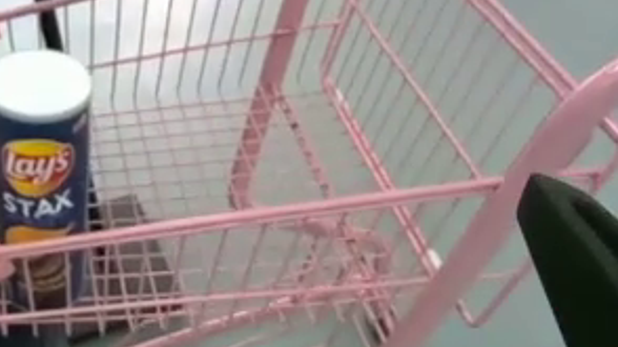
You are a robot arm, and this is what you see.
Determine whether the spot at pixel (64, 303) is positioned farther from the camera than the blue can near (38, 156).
Yes.
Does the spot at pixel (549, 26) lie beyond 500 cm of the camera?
No.
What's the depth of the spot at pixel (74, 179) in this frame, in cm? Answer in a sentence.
The distance from the camera to the spot at pixel (74, 179) is 44.9 cm.
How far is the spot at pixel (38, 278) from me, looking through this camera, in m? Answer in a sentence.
The spot at pixel (38, 278) lies at roughly 0.485 m from the camera.
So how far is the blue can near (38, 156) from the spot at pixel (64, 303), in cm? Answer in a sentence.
The distance separating the blue can near (38, 156) and the spot at pixel (64, 303) is roughly 16.3 cm.
